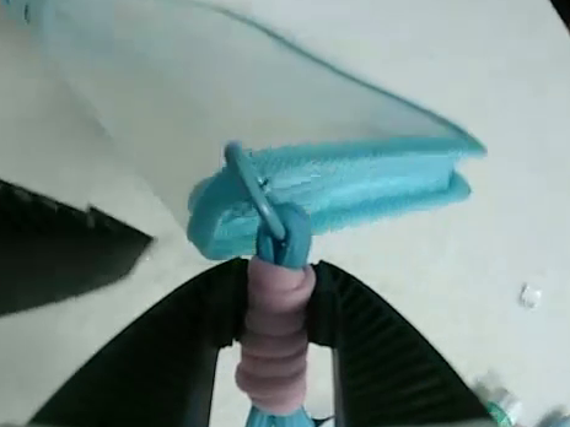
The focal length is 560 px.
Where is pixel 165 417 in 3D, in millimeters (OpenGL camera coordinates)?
(-18, -31, -85)

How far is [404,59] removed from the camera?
1.256 feet

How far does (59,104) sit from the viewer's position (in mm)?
304

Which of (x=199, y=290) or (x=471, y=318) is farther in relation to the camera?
(x=471, y=318)

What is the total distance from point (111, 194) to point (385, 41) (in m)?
0.212

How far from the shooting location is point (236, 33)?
13.48 inches

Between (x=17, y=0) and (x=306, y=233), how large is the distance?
27.0cm

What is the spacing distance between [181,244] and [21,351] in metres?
0.091

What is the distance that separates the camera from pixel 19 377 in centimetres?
26.7

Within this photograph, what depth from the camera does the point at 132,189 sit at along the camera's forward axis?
1.002ft

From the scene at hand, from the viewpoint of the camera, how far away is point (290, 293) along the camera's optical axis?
0.125 metres

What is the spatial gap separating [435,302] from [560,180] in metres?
0.139

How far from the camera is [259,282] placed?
12.6 cm

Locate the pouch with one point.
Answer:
(205, 87)

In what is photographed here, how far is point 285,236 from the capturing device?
0.402ft

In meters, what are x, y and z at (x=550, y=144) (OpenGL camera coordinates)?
(0.191, 0.050, -0.401)

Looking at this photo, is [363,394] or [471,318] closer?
[363,394]

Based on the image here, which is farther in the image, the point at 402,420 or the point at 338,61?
the point at 338,61
